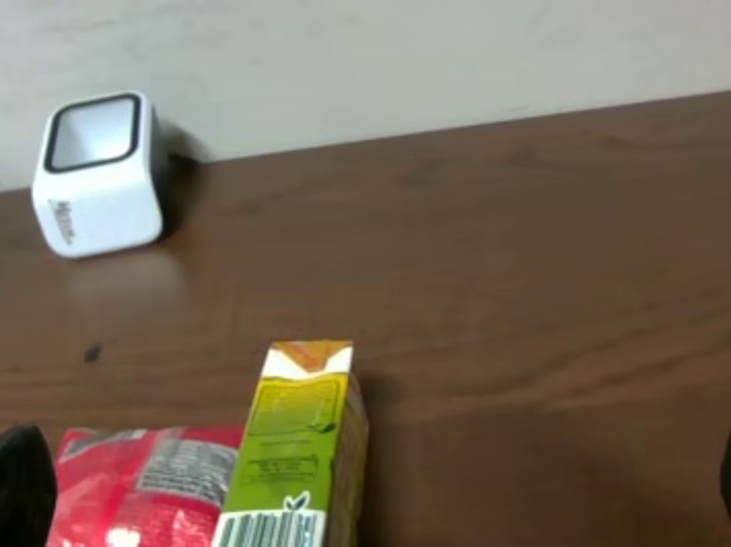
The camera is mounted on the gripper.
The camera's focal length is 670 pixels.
Point <202, 192> is at a depth of 22.8 in.
Point <303, 245> is at a depth of 18.8 in.
The image puts point <73, 1> at a depth of 21.6 in.
The distance from the camera to point <46, 288> is 19.1 in.
Point <159, 321> lies at roughly 16.9 in from the camera.
Relative to the camera, point <196, 233> sits at a depth of 20.5 in.
The z-distance from the camera to point <517, 81> is 22.9 in.
